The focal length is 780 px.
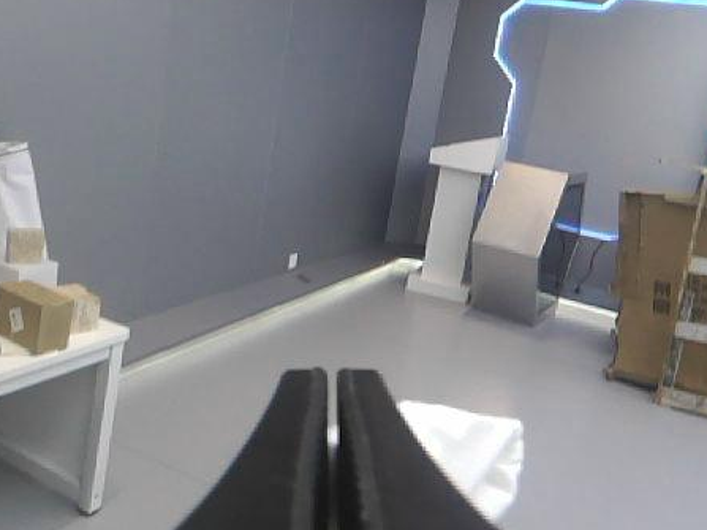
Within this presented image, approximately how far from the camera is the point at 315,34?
183.92 inches

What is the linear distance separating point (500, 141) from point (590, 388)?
2.148 metres

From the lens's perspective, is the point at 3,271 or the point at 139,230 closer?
the point at 3,271

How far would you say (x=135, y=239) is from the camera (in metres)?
3.620

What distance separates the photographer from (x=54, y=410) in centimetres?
263.6

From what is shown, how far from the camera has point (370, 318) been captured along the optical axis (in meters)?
5.173

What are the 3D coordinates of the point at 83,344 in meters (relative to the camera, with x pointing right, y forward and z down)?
(-0.810, 2.328, 0.236)

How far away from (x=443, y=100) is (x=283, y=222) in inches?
84.54

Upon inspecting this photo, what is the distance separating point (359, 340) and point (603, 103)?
8.910ft

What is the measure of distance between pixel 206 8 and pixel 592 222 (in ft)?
11.485

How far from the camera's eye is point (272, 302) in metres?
4.758

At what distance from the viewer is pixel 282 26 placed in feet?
14.153

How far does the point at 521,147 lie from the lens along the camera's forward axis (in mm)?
6153

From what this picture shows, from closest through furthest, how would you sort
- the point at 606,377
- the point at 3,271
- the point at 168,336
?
the point at 3,271 < the point at 168,336 < the point at 606,377

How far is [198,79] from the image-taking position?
3.730 m

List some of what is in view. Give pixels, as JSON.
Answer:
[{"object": "T-shirt", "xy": [453, 453]}]

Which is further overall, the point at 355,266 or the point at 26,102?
the point at 355,266

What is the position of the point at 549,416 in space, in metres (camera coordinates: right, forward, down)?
(0.985, 4.061, 0.762)
